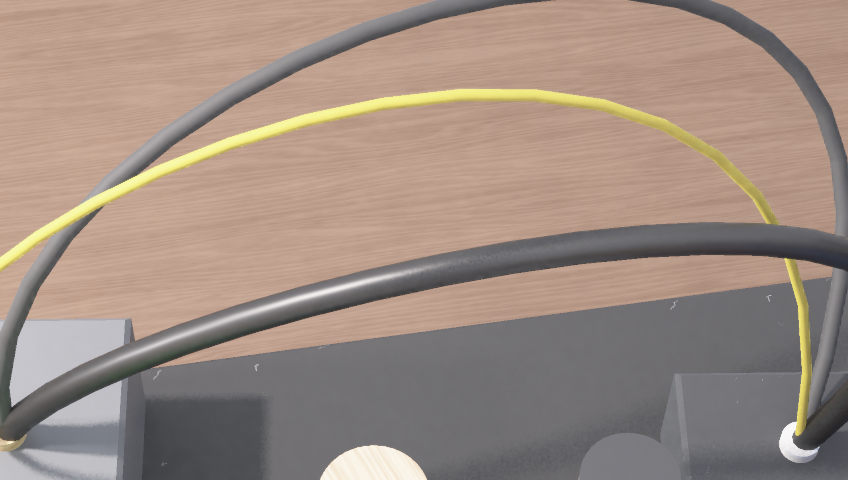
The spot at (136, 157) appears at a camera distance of 68.4 centimeters.
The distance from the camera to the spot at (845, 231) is 80.1 centimeters.
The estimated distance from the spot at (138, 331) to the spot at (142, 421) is 84.8 centimeters.
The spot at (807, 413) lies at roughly 80.0 centimeters from the camera.
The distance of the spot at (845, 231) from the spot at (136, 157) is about 26.9 centimeters.
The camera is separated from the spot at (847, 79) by 183.8 centimeters.
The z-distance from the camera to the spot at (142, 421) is 84.8 centimeters.
